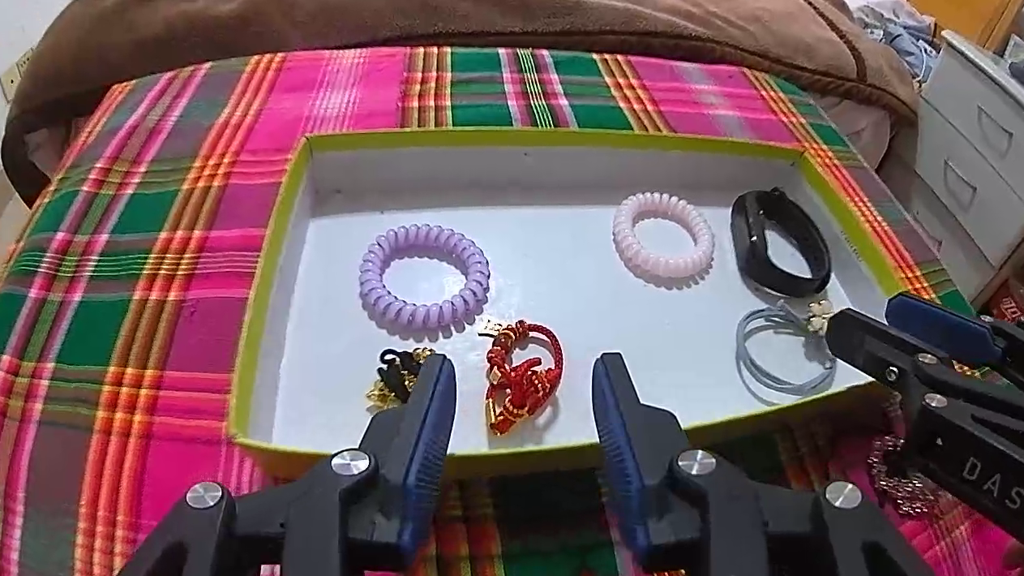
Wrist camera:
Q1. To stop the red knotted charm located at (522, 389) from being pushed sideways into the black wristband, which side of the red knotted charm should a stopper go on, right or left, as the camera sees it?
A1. Right.

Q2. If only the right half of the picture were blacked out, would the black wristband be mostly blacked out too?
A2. Yes.

